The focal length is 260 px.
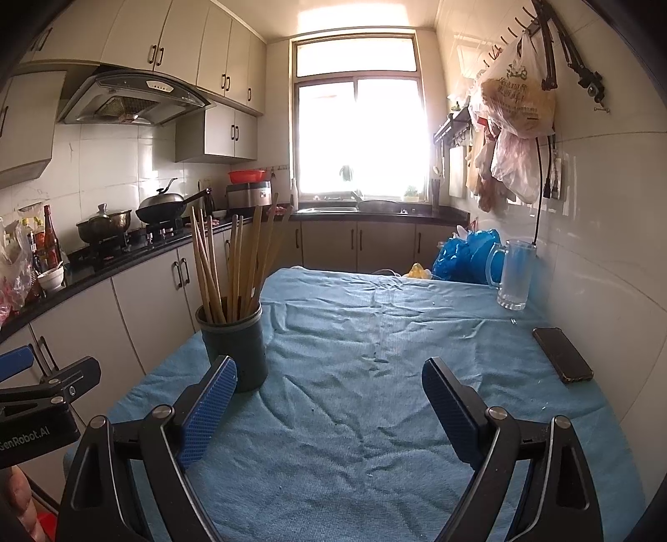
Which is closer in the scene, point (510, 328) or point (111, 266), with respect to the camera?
point (510, 328)

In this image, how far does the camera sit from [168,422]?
0.063 meters

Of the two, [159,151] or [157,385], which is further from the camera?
[159,151]

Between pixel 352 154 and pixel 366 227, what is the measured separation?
2.887 ft

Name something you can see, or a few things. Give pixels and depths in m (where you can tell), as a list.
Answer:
- cloth (354,438): 0.230 m
- chopsticks (234,267): 0.324 m
- flat black phone (562,355)
- handle (492,267)
- dark cup (234,344): 0.265 m

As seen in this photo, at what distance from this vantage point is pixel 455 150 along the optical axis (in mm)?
1424

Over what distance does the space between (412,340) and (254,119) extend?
2325 millimetres

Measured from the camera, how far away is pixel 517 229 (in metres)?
0.754

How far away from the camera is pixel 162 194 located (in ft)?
3.699

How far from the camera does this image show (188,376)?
30.2 cm

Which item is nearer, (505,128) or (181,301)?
(505,128)

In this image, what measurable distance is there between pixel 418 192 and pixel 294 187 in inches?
39.79

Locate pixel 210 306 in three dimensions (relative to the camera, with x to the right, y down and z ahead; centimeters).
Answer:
(-14.7, 2.3, 29.6)

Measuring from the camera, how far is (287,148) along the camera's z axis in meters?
1.979

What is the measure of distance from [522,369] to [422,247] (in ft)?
4.232

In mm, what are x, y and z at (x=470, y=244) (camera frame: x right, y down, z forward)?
(488, -149, 779)

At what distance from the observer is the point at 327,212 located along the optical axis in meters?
1.612

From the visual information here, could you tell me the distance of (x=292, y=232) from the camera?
5.484ft
